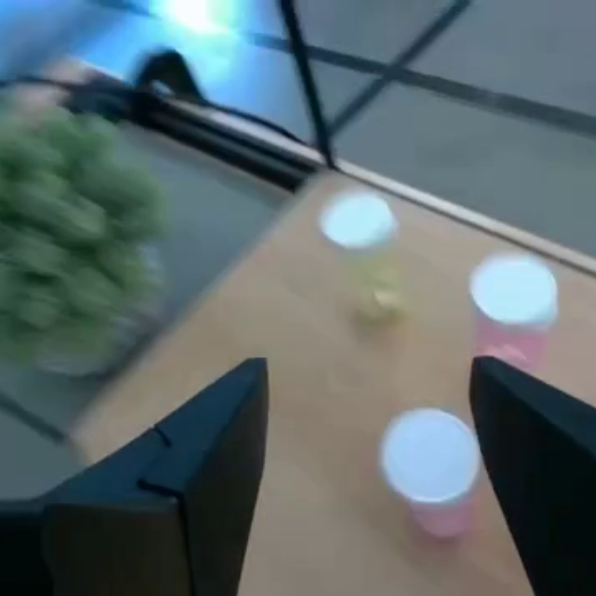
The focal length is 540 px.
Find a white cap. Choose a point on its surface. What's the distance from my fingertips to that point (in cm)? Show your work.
Where the fingertips would meet: pixel (379, 391), depth ~ 10.9 cm
White cap: pixel (431, 457), depth ~ 14.7 cm
Ahead = object depth - fingertip depth = 14.7 - 10.9 = 3.8 cm
Right of the fingertips ~ 1.8 cm
Down from the fingertips ~ 2.5 cm
Distance = sqrt(ahead**2 + right**2 + down**2) = sqrt(3.8**2 + 1.8**2 + 2.5**2) = 4.9 cm
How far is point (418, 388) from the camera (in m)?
0.226
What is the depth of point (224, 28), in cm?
115.9
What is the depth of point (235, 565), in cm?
8.0
